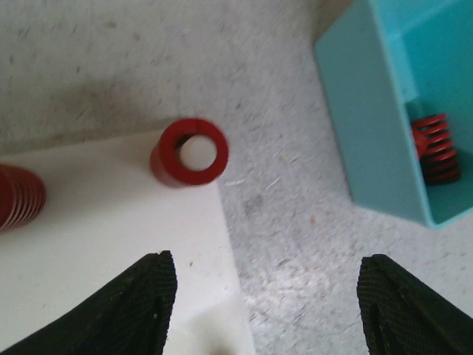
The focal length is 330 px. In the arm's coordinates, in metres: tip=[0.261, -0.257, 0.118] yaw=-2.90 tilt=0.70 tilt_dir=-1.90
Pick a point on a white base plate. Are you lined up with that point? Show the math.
White base plate: at (105, 230)
Spot straight below the gripper: (201, 238)
Gap right in the image ≈ -0.049 m
Gap up in the image ≈ 0.006 m
Image right, in the arm's axes = (cos(yaw), sin(yaw)) = (cos(-2.90), sin(-2.90)) = (-0.971, -0.239)
Image up, in the arm's axes = (-sin(yaw), cos(yaw)) = (0.239, -0.971)
Move = gap right · image right + gap up · image up = -0.049 · (-0.971, -0.239) + 0.006 · (0.239, -0.971) = (0.049, 0.006) m
Target = tip + move = (0.261, -0.257) + (0.049, 0.006) = (0.310, -0.251) m
Distance to move = √(0.049² + 0.006²) = 0.049 m
Lined up (within 0.02 m)? 0.049 ≥ 0.02, so no
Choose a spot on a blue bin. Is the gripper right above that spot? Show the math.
Blue bin: at (370, 122)
Spot straight below the gripper: (201, 238)
Gap right in the image ≈ 0.098 m
Gap up in the image ≈ 0.069 m
Image right, in the arm's axes = (cos(yaw), sin(yaw)) = (cos(-2.90), sin(-2.90)) = (-0.971, -0.239)
Image up, in the arm's axes = (-sin(yaw), cos(yaw)) = (0.239, -0.971)
Move = gap right · image right + gap up · image up = 0.098 · (-0.971, -0.239) + 0.069 · (0.239, -0.971) = (-0.079, -0.090) m
Target = tip + move = (0.261, -0.257) + (-0.079, -0.090) = (0.182, -0.347) m
Distance to move = √((-0.079)² + (-0.090)²) = 0.120 m
Lined up (within 0.02 m)? 0.120 ≥ 0.02, so no
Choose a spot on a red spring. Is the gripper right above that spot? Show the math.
Red spring: at (435, 147)
Spot straight below the gripper: (201, 238)
Gap right in the image ≈ 0.174 m
Gap up in the image ≈ 0.060 m
Image right, in the arm's axes = (cos(yaw), sin(yaw)) = (cos(-2.90), sin(-2.90)) = (-0.971, -0.239)
Image up, in the arm's axes = (-sin(yaw), cos(yaw)) = (0.239, -0.971)
Move = gap right · image right + gap up · image up = 0.174 · (-0.971, -0.239) + 0.060 · (0.239, -0.971) = (-0.155, -0.100) m
Target = tip + move = (0.261, -0.257) + (-0.155, -0.100) = (0.106, -0.357) m
Distance to move = √((-0.155)² + (-0.100)²) = 0.184 m
Lined up (within 0.02 m)? 0.184 ≥ 0.02, so no
